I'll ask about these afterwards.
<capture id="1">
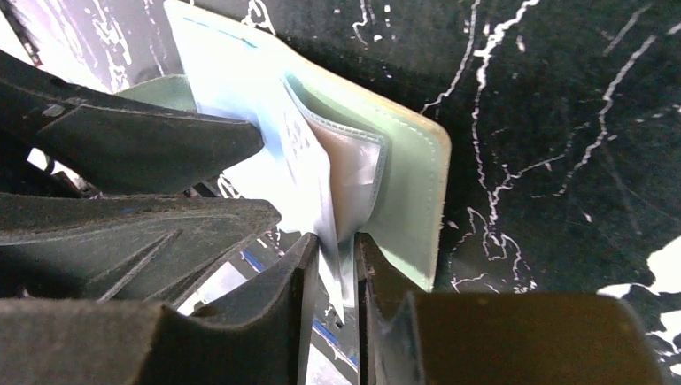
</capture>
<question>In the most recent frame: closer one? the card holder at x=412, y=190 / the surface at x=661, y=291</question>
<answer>The surface at x=661, y=291 is nearer.</answer>
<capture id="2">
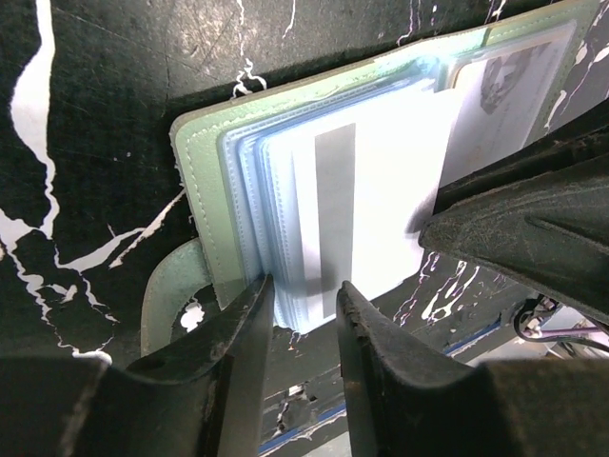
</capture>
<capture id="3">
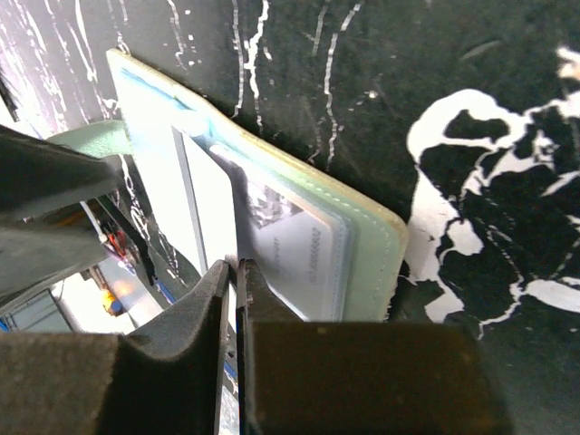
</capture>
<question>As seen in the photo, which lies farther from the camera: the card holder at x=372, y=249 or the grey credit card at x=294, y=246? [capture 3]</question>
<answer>The grey credit card is farther.</answer>
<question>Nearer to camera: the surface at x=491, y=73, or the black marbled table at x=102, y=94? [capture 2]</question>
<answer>That's the black marbled table at x=102, y=94.</answer>
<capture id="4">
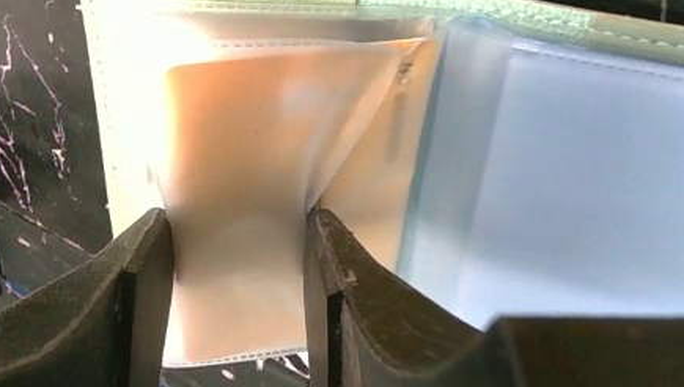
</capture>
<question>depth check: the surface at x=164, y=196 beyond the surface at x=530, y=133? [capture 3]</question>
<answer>yes</answer>
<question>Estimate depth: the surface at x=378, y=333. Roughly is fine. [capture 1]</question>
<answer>Roughly 6 cm.</answer>
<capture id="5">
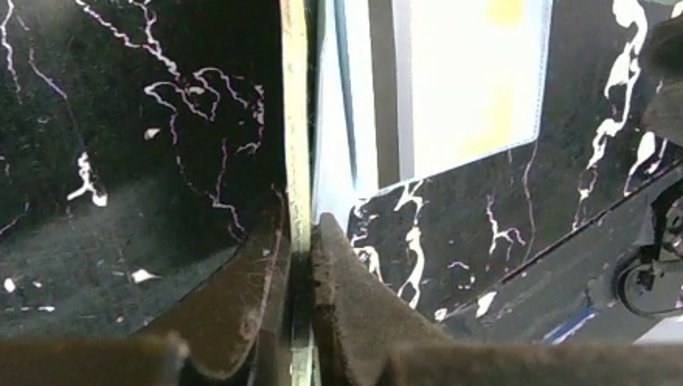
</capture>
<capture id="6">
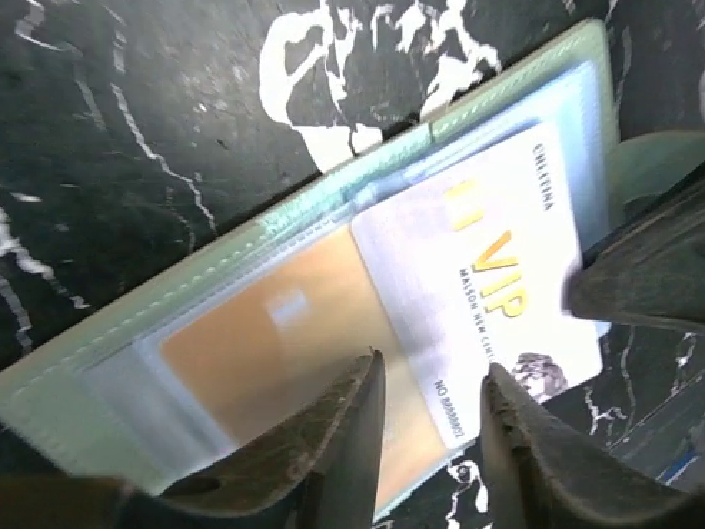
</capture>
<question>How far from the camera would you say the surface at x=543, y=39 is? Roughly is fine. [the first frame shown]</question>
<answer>Somewhere near 8 cm.</answer>
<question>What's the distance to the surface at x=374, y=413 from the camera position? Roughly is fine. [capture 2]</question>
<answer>6 cm or so.</answer>
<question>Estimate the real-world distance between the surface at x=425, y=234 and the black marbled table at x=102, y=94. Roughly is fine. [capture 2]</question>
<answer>I'd say 11 cm.</answer>
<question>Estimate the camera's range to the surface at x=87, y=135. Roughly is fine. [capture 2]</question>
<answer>About 9 cm.</answer>
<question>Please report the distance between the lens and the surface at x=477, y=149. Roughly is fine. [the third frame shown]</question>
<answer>Estimated at 7 cm.</answer>
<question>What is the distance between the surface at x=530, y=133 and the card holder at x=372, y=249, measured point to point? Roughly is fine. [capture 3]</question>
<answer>About 4 cm, straight-line.</answer>
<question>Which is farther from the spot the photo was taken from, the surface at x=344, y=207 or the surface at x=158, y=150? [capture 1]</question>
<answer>It's the surface at x=158, y=150.</answer>
